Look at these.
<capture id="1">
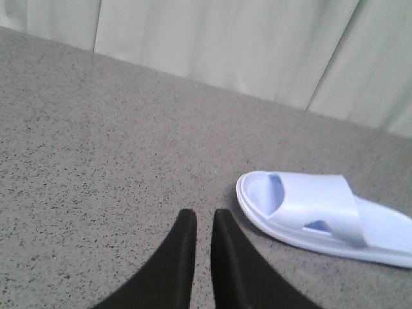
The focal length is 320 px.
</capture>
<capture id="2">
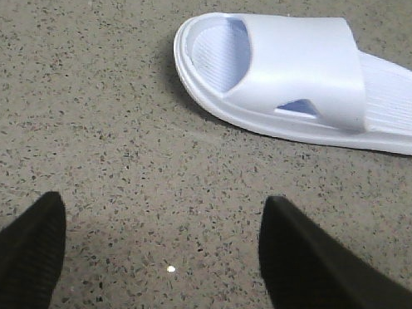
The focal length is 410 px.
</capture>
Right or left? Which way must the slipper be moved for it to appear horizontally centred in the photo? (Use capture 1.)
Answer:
left
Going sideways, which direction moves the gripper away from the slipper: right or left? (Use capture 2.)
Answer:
left
